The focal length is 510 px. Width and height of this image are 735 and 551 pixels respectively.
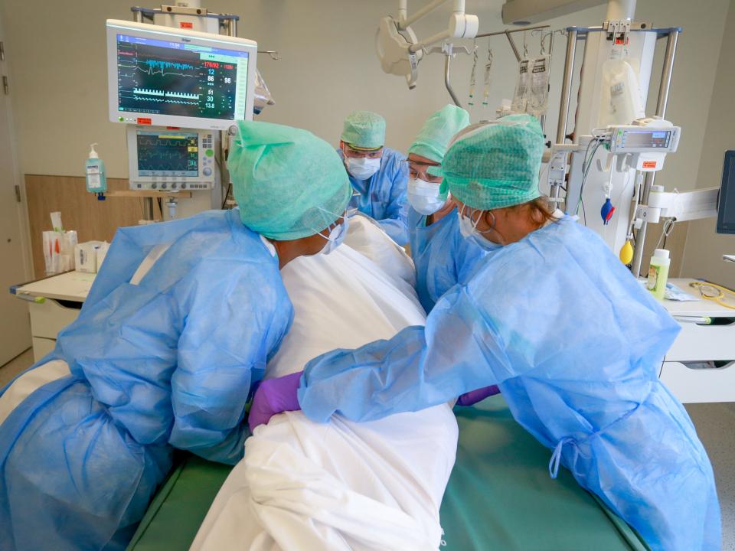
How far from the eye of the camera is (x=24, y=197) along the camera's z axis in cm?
348

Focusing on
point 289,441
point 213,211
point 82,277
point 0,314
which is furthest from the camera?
point 0,314

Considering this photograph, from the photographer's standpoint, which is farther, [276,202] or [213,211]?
[213,211]

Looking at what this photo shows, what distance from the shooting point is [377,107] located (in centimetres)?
356

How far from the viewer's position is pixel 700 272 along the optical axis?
11.5 feet

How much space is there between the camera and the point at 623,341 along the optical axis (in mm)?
1036

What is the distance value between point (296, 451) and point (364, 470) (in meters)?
0.13

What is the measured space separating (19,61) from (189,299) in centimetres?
323

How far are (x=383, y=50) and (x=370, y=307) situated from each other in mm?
1659

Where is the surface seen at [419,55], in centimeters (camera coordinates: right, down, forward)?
(23, -99, 229)

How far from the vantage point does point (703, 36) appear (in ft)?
11.0

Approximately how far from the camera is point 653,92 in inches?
133

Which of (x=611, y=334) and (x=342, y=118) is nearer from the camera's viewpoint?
(x=611, y=334)

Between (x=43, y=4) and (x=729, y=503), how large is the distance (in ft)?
15.2

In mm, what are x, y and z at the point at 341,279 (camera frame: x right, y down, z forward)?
(-75, 12, 1490)

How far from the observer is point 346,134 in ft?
8.54

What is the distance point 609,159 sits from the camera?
209cm

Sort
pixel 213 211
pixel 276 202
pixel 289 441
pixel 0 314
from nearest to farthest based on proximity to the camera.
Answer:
pixel 289 441, pixel 276 202, pixel 213 211, pixel 0 314

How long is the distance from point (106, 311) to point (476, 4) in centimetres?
313

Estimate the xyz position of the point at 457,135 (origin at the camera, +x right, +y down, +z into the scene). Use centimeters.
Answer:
(22, -35, 126)

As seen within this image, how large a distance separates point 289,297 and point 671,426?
0.98 m

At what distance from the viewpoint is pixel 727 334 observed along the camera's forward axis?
2092 millimetres

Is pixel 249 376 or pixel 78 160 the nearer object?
pixel 249 376
